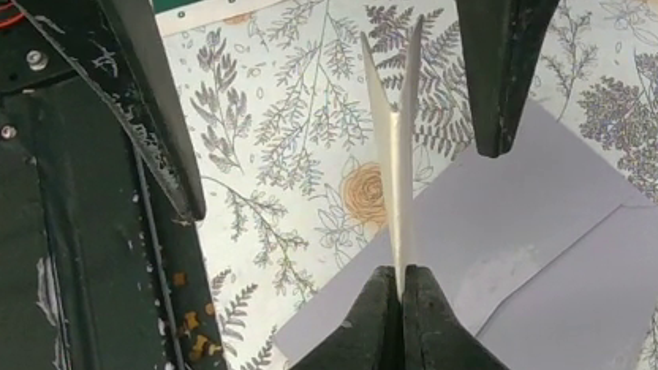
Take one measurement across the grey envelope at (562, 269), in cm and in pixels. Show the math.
Real size ~ 15.2 cm
Endpoints: (447, 168), (642, 339)
Size in the image = sqrt((642 - 447)**2 + (339 - 168)**2) = 259 px
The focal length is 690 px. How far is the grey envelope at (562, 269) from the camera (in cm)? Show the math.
Distance from the camera = focal length * real size / size in the image = 690 * 15.2 / 259 = 40.5 cm
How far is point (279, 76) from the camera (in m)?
0.46
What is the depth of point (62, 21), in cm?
11.7
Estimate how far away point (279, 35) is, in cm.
47.4
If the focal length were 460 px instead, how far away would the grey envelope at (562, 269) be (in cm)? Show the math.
Distance from the camera = focal length * real size / size in the image = 460 * 15.2 / 259 = 27.0 cm
